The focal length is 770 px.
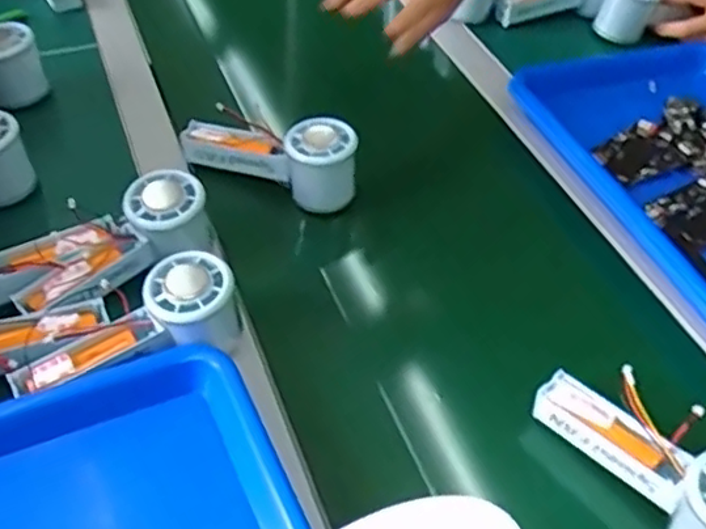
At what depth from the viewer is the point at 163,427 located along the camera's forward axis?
500 millimetres

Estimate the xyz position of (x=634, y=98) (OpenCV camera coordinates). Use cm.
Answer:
(28.1, -16.6, 78.2)

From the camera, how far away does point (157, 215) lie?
0.54 metres

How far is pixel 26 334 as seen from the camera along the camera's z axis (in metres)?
0.49

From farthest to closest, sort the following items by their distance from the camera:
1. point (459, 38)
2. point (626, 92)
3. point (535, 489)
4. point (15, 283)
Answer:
1. point (535, 489)
2. point (459, 38)
3. point (626, 92)
4. point (15, 283)

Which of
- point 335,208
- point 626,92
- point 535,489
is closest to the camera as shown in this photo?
point 335,208

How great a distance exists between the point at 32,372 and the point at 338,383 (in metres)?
0.56

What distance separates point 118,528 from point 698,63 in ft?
2.30

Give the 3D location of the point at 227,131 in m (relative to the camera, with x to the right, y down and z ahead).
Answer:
(-0.107, -0.113, 0.650)

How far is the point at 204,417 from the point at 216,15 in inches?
47.87

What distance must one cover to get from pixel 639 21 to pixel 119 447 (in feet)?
2.31

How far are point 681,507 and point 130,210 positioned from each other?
15.83 inches

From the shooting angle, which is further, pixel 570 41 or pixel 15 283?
pixel 570 41

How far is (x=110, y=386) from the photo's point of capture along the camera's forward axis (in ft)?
1.55

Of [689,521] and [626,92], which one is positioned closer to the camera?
[689,521]

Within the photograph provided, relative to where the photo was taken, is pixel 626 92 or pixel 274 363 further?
pixel 274 363

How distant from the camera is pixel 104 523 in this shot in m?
0.50

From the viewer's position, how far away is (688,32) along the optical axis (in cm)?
85.2

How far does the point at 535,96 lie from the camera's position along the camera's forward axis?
2.424ft

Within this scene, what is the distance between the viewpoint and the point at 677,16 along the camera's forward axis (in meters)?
0.85

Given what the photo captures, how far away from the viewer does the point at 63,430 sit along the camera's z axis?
0.47 m

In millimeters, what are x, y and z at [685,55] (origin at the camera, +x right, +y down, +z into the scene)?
(345, -217, 813)

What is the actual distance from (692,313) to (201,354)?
0.36m
